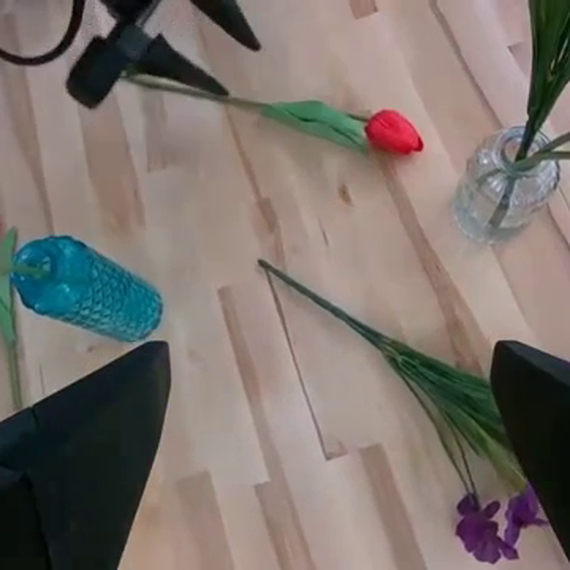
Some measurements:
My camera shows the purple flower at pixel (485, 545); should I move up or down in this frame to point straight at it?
down

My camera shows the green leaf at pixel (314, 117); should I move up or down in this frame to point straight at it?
up

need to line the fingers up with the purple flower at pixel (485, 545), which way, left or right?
right

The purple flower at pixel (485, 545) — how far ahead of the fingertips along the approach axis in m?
about 0.145 m

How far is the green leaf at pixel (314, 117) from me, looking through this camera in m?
about 0.456 m

